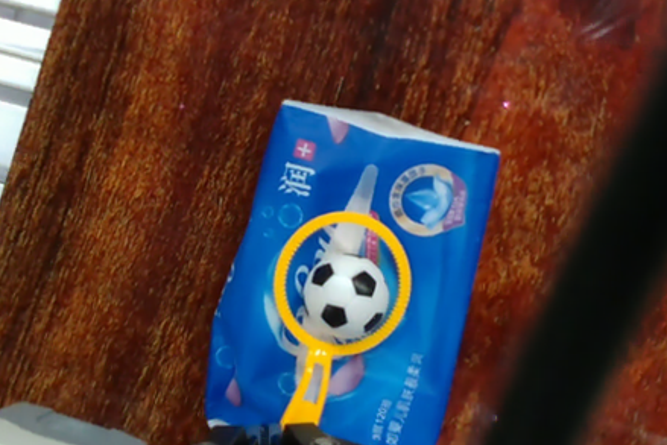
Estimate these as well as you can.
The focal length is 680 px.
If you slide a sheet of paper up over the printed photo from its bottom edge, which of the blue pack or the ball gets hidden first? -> the ball
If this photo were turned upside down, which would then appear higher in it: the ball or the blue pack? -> the ball
